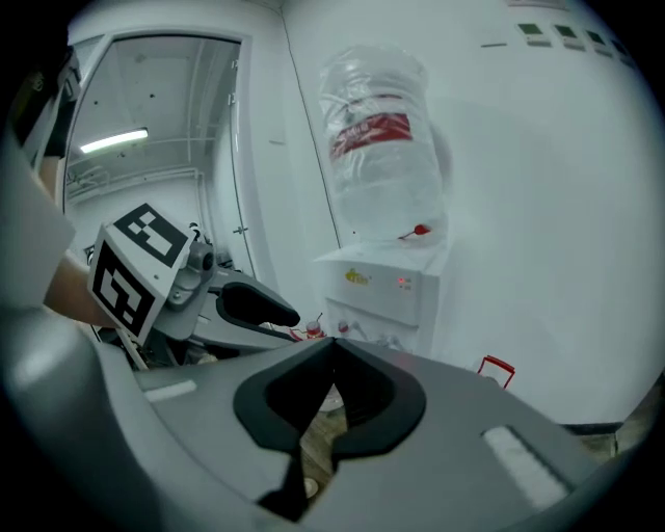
The camera depth at the dispenser at (387,283) is 26.2 centimeters.
Relative to the camera, the surface at (289,228) sits at a depth of 82.2 centimeters.
Given the surface at (286,137) and the surface at (459,217), the farther one from the lens is the surface at (286,137).
Of the surface at (256,170) and the surface at (225,254), the camera is farther from the surface at (225,254).
The surface at (416,209) sits 27.4 centimeters from the camera.
The direct distance between the surface at (416,209) and the dispenser at (387,283) works out to 15.4 centimeters.
Relative to the camera, the surface at (391,307) sits at a depth of 26.9 centimeters.
